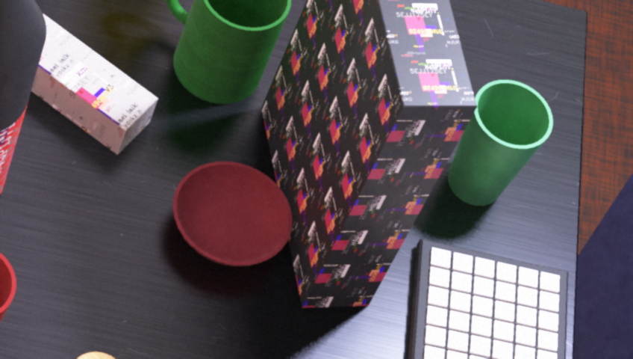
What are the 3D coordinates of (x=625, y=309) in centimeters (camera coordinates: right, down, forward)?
(29.8, 12.5, 237.4)

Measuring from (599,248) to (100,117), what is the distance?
0.70 m

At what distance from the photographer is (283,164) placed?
203.1 cm

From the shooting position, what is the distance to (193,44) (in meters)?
2.04

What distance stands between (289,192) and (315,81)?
11.3 centimetres

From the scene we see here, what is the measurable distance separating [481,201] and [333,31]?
257 mm

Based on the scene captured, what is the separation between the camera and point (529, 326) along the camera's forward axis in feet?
6.62

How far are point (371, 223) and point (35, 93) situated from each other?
326 mm

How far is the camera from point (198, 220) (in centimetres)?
200.3

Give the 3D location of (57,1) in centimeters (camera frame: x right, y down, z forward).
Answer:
(-22.1, -15.1, 209.4)

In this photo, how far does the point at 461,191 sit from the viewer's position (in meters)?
2.08

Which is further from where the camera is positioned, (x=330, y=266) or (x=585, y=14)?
(x=585, y=14)

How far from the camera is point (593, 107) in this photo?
342.9 centimetres

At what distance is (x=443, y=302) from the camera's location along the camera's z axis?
2006 millimetres

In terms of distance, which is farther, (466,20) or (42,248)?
(466,20)

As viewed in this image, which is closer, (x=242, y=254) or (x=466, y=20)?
(x=242, y=254)

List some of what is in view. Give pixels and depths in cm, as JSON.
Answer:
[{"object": "cup", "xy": [499, 140], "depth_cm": 200.2}, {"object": "box", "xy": [363, 134], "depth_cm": 184.2}]

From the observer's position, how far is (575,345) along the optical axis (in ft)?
8.26
